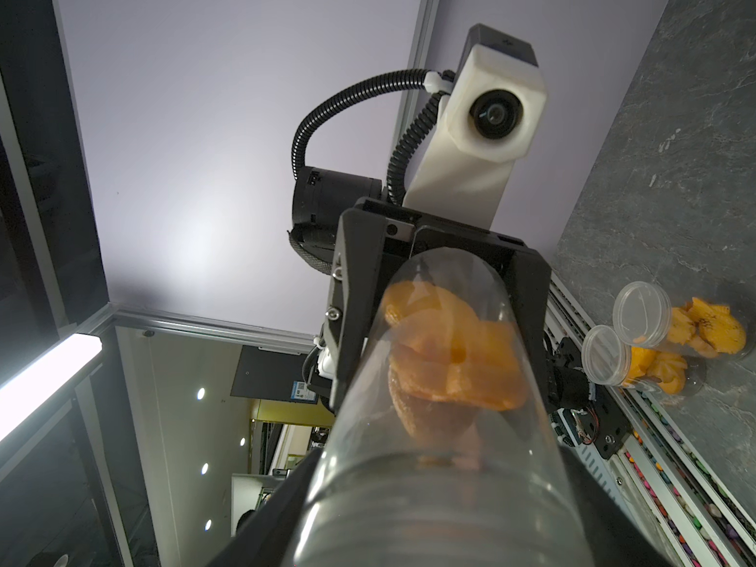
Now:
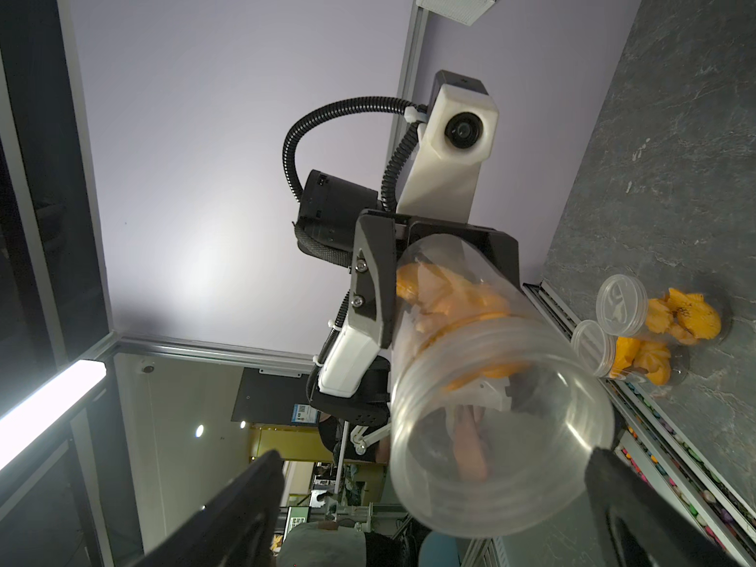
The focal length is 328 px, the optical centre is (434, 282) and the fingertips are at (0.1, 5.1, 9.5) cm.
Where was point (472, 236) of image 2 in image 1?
[493, 254]
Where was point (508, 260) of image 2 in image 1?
[534, 296]
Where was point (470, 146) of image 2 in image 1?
[502, 137]
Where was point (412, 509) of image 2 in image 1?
out of view
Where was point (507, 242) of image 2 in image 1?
[539, 269]
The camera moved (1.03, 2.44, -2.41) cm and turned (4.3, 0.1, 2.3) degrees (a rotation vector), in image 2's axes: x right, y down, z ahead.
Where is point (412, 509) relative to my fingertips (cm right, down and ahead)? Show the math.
In image 1: out of view, so can't triangulate
Estimated depth ≈ 9.6 cm
Right of the camera ≈ -0.7 cm
Down from the camera ≈ 6.2 cm
Offset = (right, down, depth) - fingertips = (-0.7, 6.2, 9.6) - (0.1, 5.1, 9.5) = (-0.8, 1.1, 0.1) cm
Between the fingers? maybe
